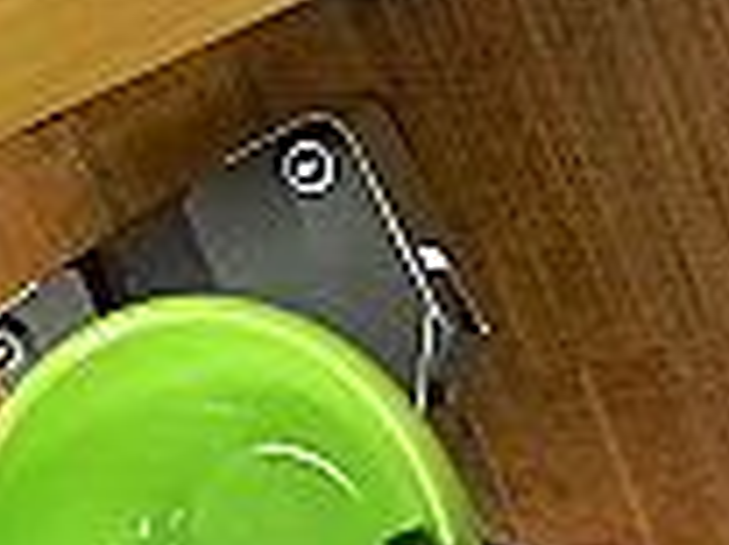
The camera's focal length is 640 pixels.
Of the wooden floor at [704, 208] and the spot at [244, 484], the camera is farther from the wooden floor at [704, 208].
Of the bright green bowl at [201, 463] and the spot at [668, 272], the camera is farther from the spot at [668, 272].
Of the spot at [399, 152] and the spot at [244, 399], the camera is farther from the spot at [399, 152].
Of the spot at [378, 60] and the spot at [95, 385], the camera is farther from the spot at [378, 60].
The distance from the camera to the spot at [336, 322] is 70.3 centimeters.
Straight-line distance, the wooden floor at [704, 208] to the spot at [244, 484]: 82.8 centimeters.
